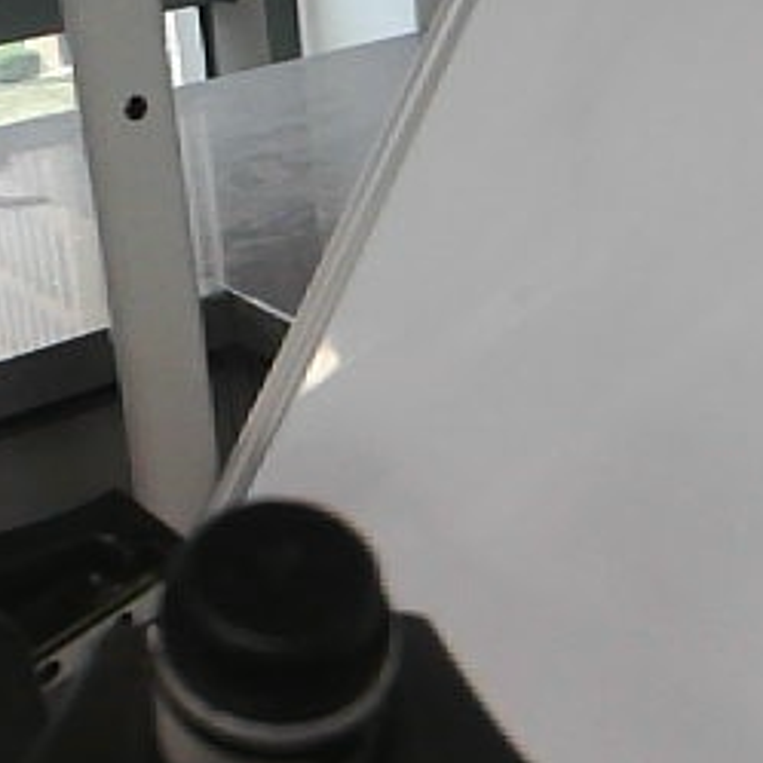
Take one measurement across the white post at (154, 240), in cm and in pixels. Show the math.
Real span ≈ 3.5 cm
Endpoints: (103, 248), (188, 236)
Apparent span = √((188 − 103)² + (248 − 236)²) = 86 px
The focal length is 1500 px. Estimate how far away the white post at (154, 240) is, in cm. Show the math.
Depth = focal length × real span / apparent span = 1500 × 3.5 / 86 = 61.0 cm
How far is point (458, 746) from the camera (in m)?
0.092
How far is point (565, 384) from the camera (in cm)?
50.3
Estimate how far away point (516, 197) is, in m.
0.551
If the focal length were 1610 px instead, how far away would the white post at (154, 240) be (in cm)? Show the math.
Depth = focal length × real span / apparent span = 1610 × 3.5 / 86 = 65.5 cm
